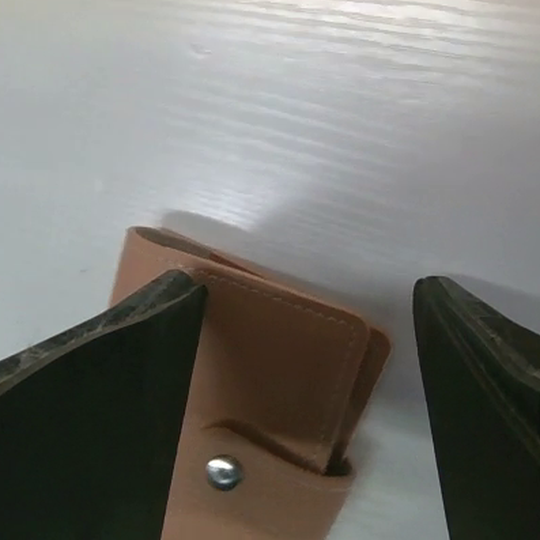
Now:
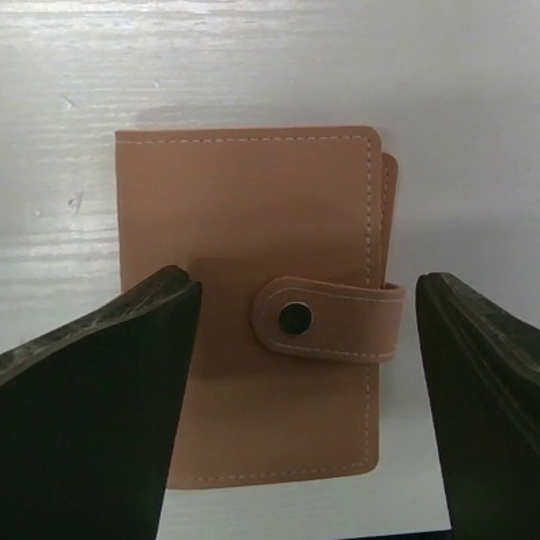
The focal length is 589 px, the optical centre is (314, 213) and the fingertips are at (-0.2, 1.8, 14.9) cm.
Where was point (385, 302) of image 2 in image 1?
[328, 492]
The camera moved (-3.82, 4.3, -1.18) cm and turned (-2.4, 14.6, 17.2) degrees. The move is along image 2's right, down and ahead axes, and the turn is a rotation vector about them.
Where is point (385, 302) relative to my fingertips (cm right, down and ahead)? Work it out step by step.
In image 1: (328, 492)
Lens distortion: small
Without the rotation = (328, 492) rotated by (2.4, -14.6, -17.2) degrees = (258, 471)
Disparity in y = 471 − 302 = 169 px
Pixels from centre = 471 − 213 = 258 px
Depth = (focal length × move down − pixels from centre × move ahead) / disparity = (589 × 4.3 − 258 × (-1.18)) / 169 = (2532.7 − (-304.44)) / 169 = 2837.14 / 169 = 16.8 cm
Right of the camera = (x − centre x) × depth / focal length = (385 − 314) × 16.8 / 589 = 2.0 cm
Down from the camera = (y − centre y) × depth / focal length = (302 − 213) × 16.8 / 589 = 2.5 cm
From the fingertips = (right, down, depth) − fingertips = (2.0, 2.5, 16.8) − (-0.2, 1.8, 14.9) = (2.2, 0.7, 1.9) cm
Would the fingertips close on that exact spot? maybe
